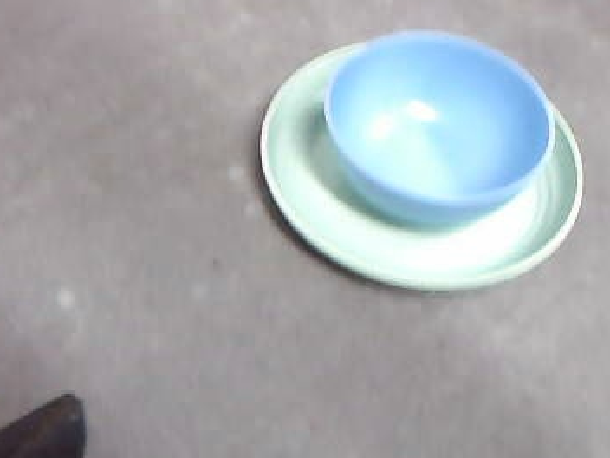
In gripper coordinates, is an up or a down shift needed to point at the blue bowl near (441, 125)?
down
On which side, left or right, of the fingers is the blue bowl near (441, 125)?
right
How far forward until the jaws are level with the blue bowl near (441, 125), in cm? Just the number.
40.9
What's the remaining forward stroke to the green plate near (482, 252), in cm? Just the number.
33.4
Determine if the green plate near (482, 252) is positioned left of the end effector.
No.
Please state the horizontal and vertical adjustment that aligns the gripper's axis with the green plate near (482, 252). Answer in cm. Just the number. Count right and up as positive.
(6.2, -11.2)
